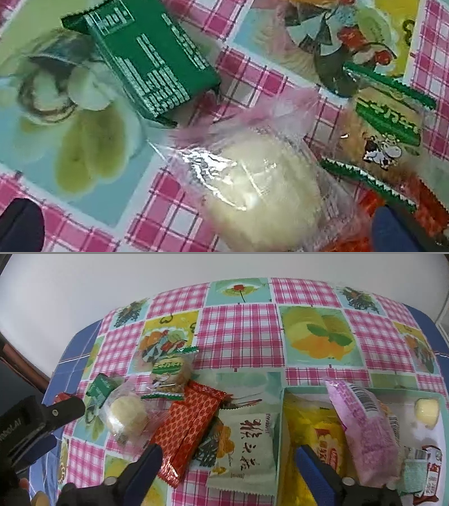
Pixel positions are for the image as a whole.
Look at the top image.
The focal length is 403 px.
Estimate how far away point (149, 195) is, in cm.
19.7
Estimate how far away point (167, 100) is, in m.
0.190
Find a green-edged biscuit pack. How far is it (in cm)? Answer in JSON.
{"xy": [384, 145], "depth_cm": 20.0}
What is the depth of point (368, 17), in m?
0.262
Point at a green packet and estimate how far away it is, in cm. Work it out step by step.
Position in the image: (149, 56)
Edges: (115, 76), (179, 20)
Size in the image = sqrt((179 - 115)^2 + (76 - 20)^2) = 85 px
Real size ≈ 4.5 cm
Depth = focal length * real size / size in the image = 403 * 4.5 / 85 = 21.3 cm
